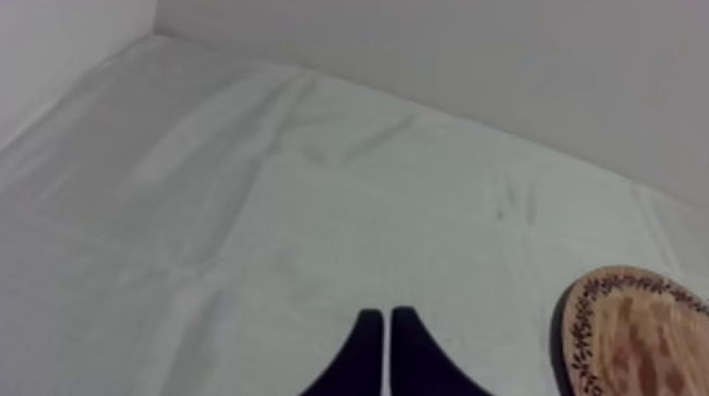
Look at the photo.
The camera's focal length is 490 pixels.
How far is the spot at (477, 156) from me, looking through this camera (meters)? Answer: 0.577 m
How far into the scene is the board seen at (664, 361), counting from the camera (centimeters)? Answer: 34.2 cm
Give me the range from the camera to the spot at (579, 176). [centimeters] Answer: 60.3 cm
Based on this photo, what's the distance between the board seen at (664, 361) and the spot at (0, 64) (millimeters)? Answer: 692 mm
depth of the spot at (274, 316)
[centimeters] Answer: 33.4 cm
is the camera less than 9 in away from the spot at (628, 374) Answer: no
